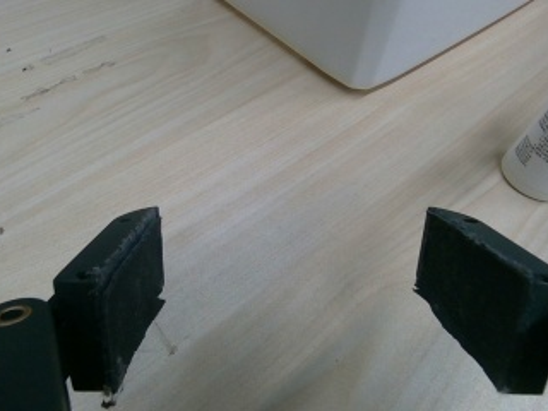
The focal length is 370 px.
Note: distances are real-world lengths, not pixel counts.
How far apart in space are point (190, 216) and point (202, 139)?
44mm

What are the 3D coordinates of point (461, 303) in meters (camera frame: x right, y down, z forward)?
(0.041, 0.022, 0.084)

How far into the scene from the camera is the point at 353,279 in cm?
14.3

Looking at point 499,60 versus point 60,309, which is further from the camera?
point 499,60

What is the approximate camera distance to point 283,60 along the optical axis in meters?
0.215

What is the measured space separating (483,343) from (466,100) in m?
0.164

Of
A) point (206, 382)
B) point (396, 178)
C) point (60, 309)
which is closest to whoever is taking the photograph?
point (60, 309)

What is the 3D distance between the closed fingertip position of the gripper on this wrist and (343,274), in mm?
42

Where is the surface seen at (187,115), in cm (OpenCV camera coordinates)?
(-4.4, -4.6, 18.7)

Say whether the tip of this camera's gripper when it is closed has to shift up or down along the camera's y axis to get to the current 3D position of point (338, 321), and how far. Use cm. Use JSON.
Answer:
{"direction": "down", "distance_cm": 3.4}

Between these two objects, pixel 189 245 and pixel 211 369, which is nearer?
pixel 211 369

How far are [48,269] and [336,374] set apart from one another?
112mm

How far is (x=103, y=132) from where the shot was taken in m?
0.178

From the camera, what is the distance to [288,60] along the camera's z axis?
215 mm

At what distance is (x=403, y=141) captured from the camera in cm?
18.4

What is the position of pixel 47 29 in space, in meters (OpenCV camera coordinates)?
(-0.141, -0.109, 0.223)

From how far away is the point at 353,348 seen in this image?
129 mm

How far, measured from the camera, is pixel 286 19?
0.668ft

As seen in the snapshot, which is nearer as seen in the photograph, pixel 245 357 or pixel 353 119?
pixel 245 357

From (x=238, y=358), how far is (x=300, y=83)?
146 mm

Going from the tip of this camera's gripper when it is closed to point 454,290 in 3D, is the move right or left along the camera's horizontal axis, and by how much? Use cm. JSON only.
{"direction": "right", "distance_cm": 3.6}

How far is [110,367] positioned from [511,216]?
165 millimetres

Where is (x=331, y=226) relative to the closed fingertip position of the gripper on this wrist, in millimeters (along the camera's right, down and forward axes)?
(19, 1, 41)

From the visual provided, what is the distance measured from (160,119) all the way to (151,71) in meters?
0.039

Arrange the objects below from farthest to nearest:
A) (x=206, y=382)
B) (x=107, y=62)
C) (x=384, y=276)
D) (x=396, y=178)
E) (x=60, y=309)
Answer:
(x=107, y=62)
(x=396, y=178)
(x=384, y=276)
(x=206, y=382)
(x=60, y=309)

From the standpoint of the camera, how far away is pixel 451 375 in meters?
0.126

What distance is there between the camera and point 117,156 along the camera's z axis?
0.170m
